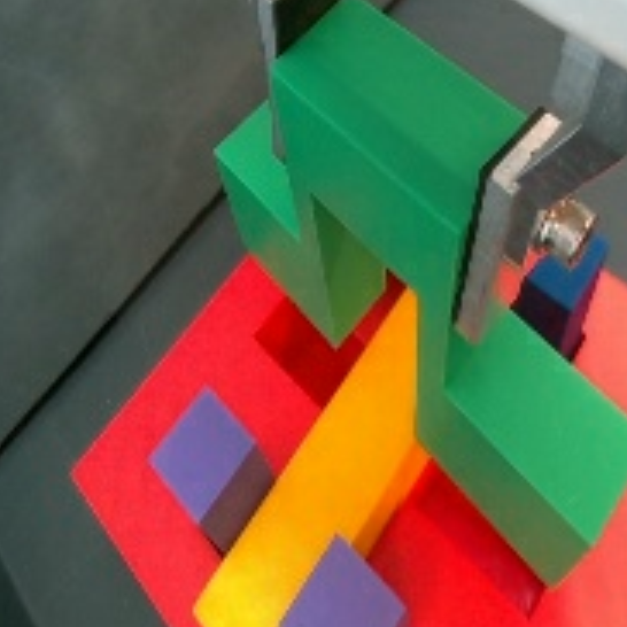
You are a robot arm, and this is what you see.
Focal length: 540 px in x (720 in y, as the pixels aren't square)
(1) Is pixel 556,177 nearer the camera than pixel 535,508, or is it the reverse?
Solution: pixel 556,177
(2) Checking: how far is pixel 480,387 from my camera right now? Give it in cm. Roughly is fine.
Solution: 17
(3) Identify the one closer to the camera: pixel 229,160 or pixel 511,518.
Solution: pixel 511,518
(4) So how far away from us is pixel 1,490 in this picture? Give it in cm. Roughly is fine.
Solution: 34
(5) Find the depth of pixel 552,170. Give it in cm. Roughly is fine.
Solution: 10
